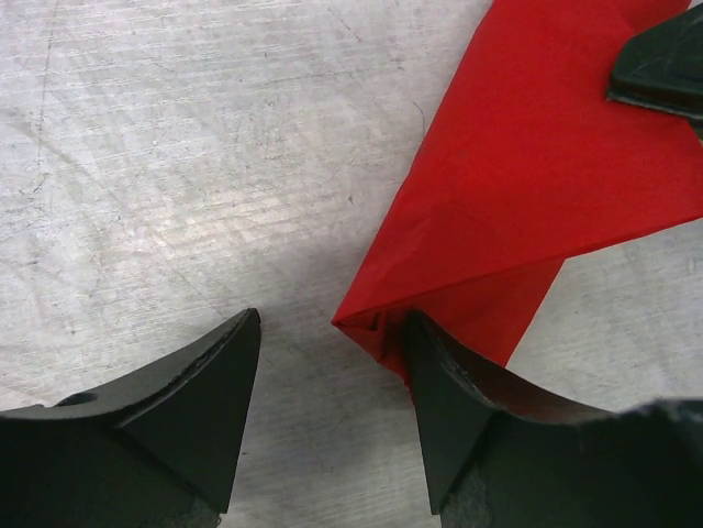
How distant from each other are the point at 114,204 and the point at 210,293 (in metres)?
0.044

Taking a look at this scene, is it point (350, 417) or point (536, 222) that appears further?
point (350, 417)

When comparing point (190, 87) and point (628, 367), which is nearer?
point (190, 87)

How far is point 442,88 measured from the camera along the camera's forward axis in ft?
0.526

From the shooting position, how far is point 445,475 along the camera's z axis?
9.3cm

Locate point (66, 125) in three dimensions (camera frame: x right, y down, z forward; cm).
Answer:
(-9.5, -4.8, 14.3)

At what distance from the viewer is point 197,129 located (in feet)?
0.489

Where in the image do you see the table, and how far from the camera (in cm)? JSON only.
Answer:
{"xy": [165, 165], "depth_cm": 14.8}

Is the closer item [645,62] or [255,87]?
[645,62]

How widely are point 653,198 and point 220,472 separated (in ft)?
0.414

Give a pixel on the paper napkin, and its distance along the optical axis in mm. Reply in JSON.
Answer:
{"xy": [527, 165], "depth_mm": 121}

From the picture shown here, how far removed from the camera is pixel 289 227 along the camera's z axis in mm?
154

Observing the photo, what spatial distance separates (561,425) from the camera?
43 millimetres

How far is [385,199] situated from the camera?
158 millimetres

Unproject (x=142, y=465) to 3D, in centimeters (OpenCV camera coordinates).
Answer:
(-3.2, 3.1, 6.7)

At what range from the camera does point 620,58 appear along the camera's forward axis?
0.112 metres

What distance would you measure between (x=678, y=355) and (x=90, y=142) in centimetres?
23.9

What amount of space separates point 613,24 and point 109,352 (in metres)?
0.187

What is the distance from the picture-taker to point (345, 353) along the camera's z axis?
0.518 ft
